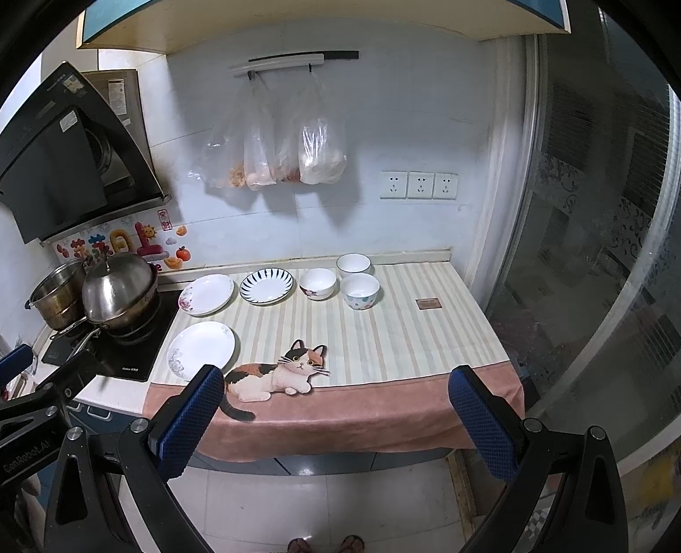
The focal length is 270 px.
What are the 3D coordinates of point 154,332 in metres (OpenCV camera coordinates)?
(-0.592, 0.173, 0.705)

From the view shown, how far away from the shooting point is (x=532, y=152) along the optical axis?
55.0cm

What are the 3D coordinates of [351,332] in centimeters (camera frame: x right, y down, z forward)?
(3.0, 14.8, 71.3)

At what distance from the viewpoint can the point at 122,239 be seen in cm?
79.7

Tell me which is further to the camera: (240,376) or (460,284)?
(460,284)

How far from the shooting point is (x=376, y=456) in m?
0.767

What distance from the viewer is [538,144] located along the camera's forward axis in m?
0.521

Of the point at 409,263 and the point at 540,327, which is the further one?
the point at 409,263

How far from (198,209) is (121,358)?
54.6 cm

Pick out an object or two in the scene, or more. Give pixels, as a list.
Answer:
- glass door [601, 255]

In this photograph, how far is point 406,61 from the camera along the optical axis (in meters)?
0.555

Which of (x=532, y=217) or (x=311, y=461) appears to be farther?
(x=311, y=461)

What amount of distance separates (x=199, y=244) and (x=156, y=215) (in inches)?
7.78

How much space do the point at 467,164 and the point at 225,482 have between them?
1642 millimetres

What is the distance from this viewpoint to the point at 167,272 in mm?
910

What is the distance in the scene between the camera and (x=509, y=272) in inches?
30.61

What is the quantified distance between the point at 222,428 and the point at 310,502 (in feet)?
2.482

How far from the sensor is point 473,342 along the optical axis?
66.0cm
